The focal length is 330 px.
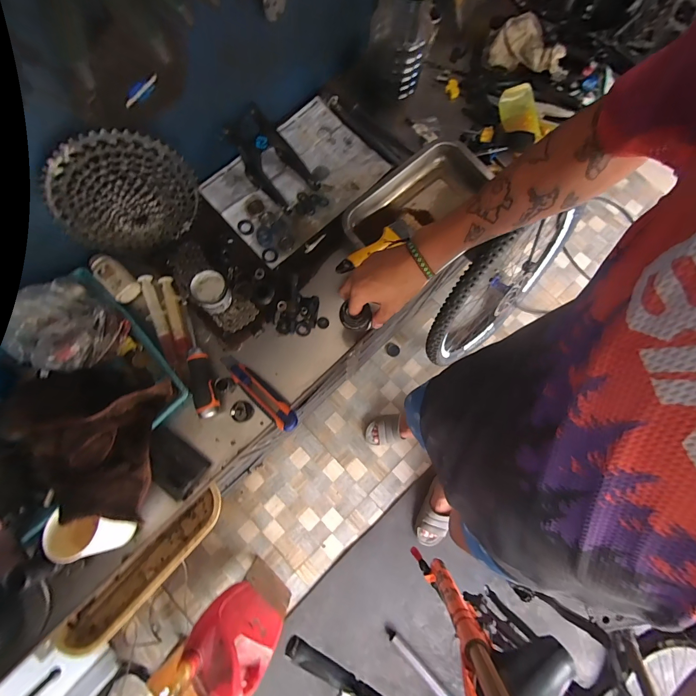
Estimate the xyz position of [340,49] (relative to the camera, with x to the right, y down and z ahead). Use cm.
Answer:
(-1.3, -55.7, 61.6)

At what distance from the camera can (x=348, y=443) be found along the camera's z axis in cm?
140.8

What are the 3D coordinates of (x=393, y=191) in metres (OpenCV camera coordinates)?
(0.083, -0.286, 0.604)

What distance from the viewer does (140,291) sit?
22.15 inches

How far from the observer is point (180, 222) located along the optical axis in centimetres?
55.7

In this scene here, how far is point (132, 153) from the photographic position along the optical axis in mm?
440

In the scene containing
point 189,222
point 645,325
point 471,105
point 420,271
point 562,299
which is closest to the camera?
point 645,325

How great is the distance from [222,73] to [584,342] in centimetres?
68.2

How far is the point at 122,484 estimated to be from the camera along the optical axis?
0.459m

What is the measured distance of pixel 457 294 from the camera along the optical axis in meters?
0.931

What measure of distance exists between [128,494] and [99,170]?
1.433 feet

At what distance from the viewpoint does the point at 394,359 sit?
4.868ft

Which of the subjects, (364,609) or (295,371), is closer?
(295,371)

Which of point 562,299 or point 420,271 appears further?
point 562,299

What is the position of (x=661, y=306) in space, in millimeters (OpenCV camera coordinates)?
(168, -22, 177)

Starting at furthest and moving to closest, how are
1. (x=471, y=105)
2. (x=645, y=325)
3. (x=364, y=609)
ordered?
1. (x=364, y=609)
2. (x=471, y=105)
3. (x=645, y=325)

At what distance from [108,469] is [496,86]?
95.4 cm

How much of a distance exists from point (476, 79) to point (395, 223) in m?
0.381

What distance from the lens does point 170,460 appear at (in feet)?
1.616

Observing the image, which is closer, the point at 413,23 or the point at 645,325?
the point at 645,325

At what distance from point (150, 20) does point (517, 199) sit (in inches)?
15.61

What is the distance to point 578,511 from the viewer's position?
0.839 feet

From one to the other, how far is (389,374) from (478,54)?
1.074m
